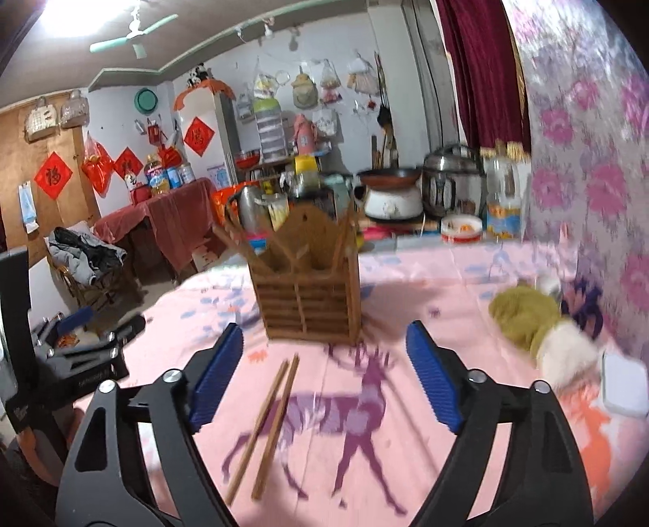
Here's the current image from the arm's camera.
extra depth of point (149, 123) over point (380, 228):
1.19 m.
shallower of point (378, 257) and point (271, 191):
Point (378, 257).
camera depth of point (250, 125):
2.29 m.
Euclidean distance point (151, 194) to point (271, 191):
1.10 m.
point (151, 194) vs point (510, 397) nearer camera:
Point (510, 397).
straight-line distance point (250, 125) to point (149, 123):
1.33 m.
